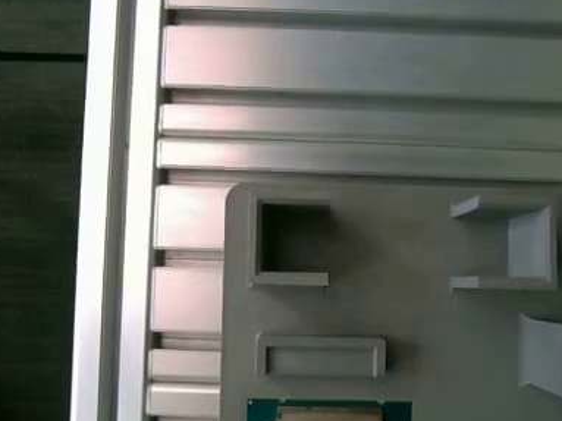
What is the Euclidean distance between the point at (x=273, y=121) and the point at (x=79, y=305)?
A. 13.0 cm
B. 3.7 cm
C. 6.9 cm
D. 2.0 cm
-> A
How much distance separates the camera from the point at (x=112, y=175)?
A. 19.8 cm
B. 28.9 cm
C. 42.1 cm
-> B
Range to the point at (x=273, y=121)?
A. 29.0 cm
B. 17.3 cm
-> A
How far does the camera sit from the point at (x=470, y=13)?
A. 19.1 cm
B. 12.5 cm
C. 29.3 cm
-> C
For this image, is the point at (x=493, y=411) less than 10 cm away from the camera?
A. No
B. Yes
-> A
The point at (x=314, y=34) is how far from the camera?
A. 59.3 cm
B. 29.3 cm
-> B
